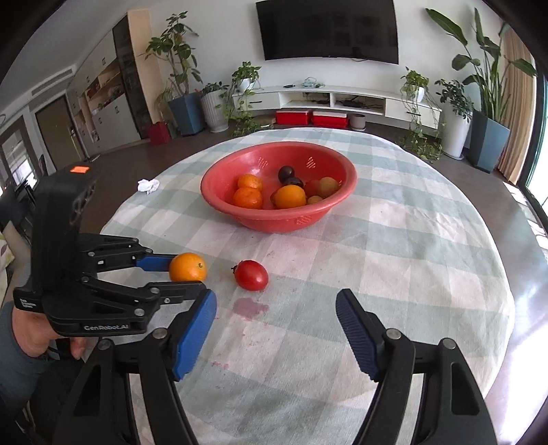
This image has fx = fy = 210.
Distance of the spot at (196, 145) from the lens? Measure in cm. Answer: 198.6
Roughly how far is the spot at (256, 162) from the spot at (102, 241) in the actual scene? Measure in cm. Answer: 25.2
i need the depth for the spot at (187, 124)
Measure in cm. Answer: 215.9
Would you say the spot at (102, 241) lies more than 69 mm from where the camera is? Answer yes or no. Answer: yes
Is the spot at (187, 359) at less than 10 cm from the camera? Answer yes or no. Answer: yes
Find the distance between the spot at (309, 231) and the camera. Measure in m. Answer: 0.251
